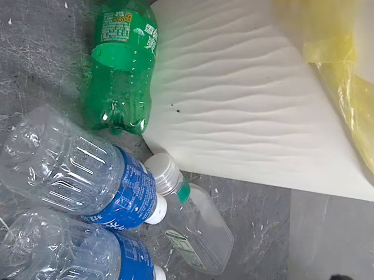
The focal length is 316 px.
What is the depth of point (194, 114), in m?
0.309
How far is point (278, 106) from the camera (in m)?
0.254
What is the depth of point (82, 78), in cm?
30.7
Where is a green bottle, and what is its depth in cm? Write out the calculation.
Position in the image: (120, 56)
Endpoints: (93, 42), (156, 48)
Span in the image = sqrt((156 - 93)^2 + (48 - 42)^2) = 63 px
True span ≈ 5.8 cm
Distance = focal length * true span / span in the image = 316 * 5.8 / 63 = 29.1 cm
